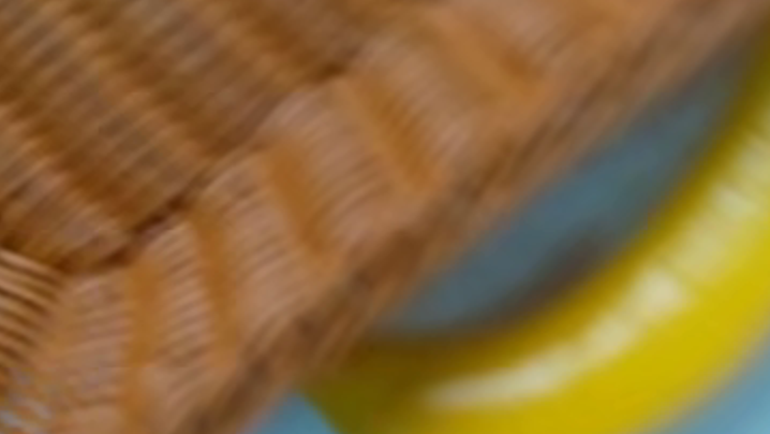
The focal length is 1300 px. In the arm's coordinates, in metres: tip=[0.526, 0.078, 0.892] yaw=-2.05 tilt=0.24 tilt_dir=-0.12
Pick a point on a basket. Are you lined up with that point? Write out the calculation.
Basket: pixel (395, 102)
Where the gripper would land: (422, 170)
Error right in the picture ≈ -0.005 m
Error up in the picture ≈ 0.002 m
Picture right, in the arm's axes = (cos(yaw), sin(yaw)) = (cos(-2.05), sin(-2.05)) = (-0.461, -0.887)
Picture up, in the arm's axes = (-sin(yaw), cos(yaw)) = (0.887, -0.461)
Move = error right * picture right + error up * picture up = -0.005 * (-0.461, -0.887) + 0.002 * (0.887, -0.461) = (0.004, 0.004) m
Target = tip + move = (0.526, 0.078) + (0.004, 0.004) = (0.530, 0.082) m
Distance to move = sqrt(0.004^2 + 0.004^2) = 0.006 m
Lined up (within 0.02 m)? 0.006 < 0.02, so yes
